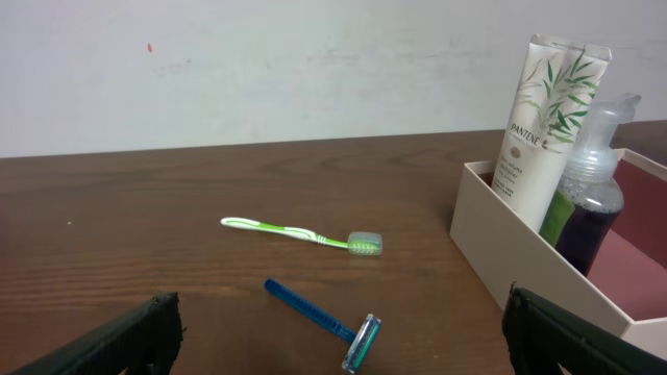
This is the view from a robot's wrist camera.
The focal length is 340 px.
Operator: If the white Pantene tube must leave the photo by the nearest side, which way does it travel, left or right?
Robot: right
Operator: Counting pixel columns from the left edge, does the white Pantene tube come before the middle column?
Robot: no
